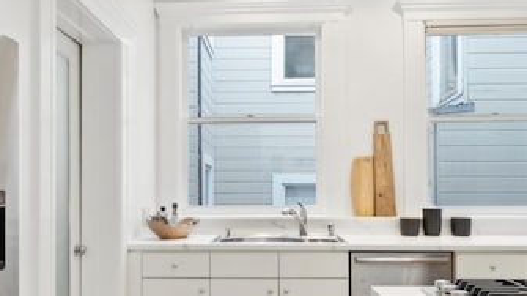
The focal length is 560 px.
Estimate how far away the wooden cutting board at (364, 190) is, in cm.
372.1
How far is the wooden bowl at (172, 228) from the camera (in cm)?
334.1
